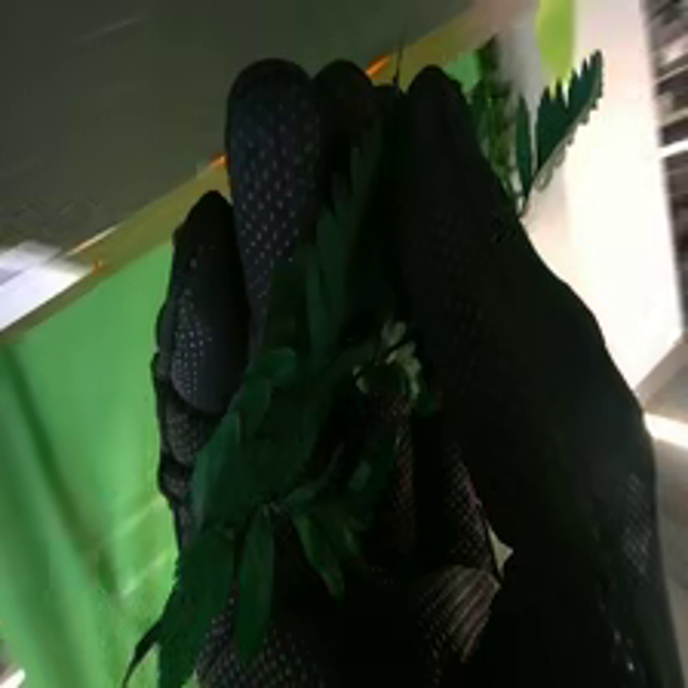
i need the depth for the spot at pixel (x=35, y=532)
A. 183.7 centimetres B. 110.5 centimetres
B
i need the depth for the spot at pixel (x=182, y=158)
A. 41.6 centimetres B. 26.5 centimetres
B
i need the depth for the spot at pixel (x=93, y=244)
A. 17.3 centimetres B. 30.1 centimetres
B
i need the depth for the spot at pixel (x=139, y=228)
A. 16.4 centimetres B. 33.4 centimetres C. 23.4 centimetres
B
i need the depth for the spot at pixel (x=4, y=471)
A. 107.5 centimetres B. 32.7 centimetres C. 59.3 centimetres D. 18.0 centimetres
A
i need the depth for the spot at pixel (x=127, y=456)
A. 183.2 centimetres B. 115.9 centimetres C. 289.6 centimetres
B
